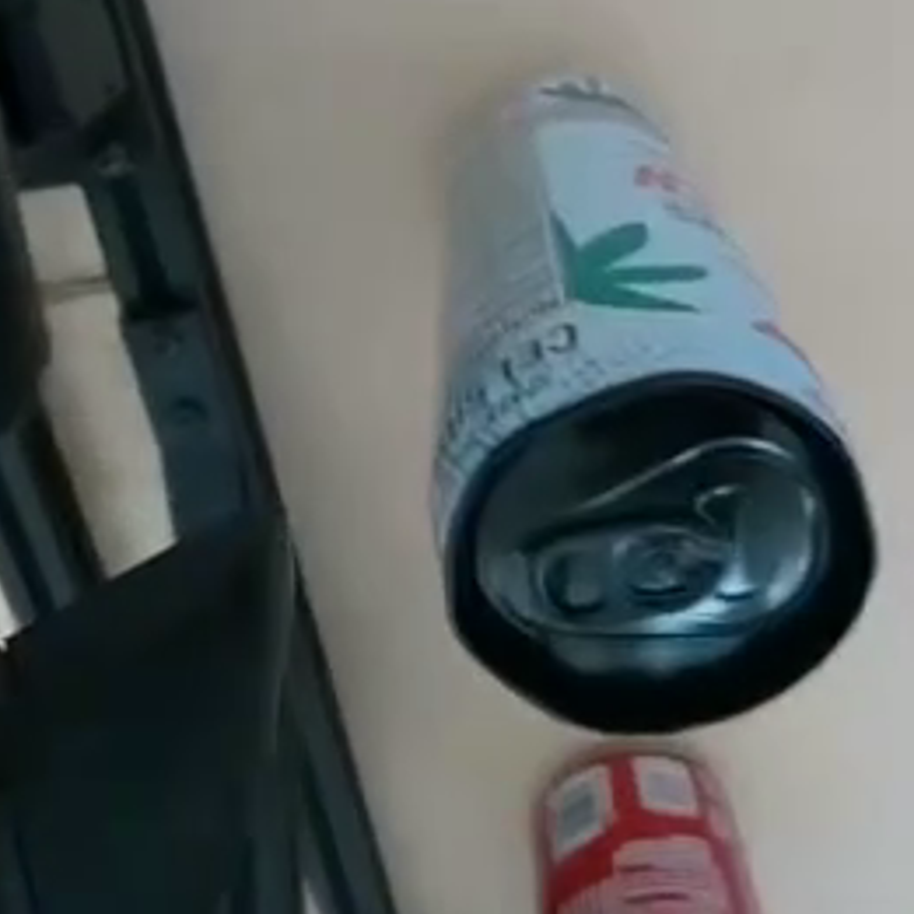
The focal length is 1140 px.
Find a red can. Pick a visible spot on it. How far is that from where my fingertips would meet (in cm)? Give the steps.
Where the fingertips would meet: at (615, 559), depth ≈ 11.0 cm
Red can: at (646, 870), depth ≈ 32.2 cm
Ahead = object depth − fingertip depth = 32.2 − 11.0 = 21.2 cm
Right of the fingertips ≈ 2.9 cm
Down from the fingertips ≈ 12.6 cm
Distance = √(ahead² + right² + down²) = √(21.2² + 2.9² + 12.6²) = 24.8 cm
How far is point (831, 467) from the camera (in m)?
0.145
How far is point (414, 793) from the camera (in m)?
0.379
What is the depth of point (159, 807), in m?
0.078
